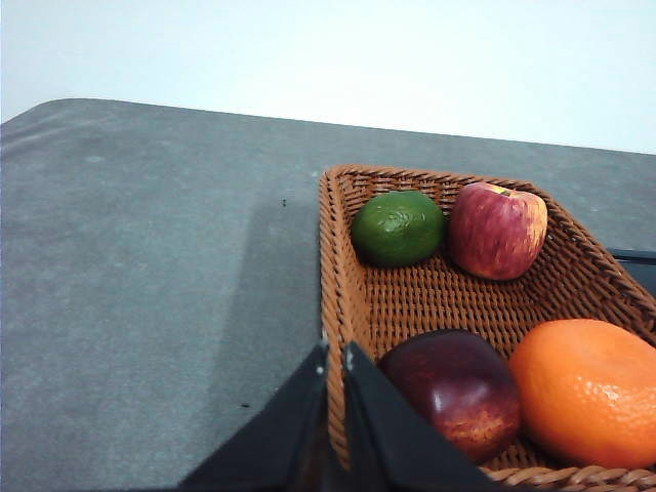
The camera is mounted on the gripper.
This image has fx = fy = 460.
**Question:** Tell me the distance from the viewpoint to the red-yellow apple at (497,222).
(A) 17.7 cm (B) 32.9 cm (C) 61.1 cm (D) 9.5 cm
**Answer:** (B)

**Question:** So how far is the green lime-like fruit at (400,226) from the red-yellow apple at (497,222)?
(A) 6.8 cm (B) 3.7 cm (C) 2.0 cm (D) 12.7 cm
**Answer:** (A)

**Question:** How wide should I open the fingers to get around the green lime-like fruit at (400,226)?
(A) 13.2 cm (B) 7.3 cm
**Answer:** (B)

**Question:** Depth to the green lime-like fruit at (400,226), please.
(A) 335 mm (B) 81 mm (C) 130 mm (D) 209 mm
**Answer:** (A)

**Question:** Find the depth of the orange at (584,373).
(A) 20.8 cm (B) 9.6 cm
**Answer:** (A)

